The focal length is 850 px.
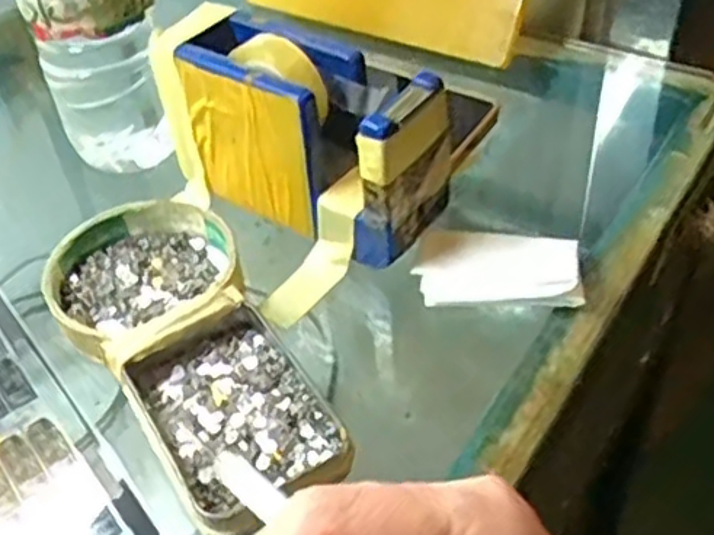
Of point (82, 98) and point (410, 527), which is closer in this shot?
point (410, 527)

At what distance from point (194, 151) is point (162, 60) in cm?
4.7

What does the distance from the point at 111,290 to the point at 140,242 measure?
0.03m

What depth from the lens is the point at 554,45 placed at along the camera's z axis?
52.0cm

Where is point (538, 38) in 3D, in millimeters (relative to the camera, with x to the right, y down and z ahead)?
(113, -142, 534)

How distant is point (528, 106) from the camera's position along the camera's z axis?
54.2 centimetres

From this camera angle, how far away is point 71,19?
15.05 inches

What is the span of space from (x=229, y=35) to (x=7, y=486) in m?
0.22

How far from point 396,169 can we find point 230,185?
100 mm

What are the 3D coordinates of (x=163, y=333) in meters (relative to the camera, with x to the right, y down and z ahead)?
(-0.078, 0.027, 0.343)

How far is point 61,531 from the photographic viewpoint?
0.29 m

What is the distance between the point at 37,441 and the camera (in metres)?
0.32

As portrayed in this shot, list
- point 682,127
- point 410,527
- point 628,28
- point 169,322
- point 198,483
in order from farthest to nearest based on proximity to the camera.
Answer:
1. point 628,28
2. point 682,127
3. point 169,322
4. point 198,483
5. point 410,527

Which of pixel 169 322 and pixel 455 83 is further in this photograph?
pixel 455 83

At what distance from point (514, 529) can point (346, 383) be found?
15.33 inches

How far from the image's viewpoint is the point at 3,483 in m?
0.31

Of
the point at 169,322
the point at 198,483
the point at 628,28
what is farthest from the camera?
the point at 628,28

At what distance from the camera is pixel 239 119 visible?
1.233ft

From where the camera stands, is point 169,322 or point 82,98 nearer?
point 169,322

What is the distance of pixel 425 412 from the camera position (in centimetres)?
57.5

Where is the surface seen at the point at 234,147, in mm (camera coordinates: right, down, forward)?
(-56, -55, 389)

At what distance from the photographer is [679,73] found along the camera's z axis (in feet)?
1.61

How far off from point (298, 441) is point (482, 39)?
0.941 feet
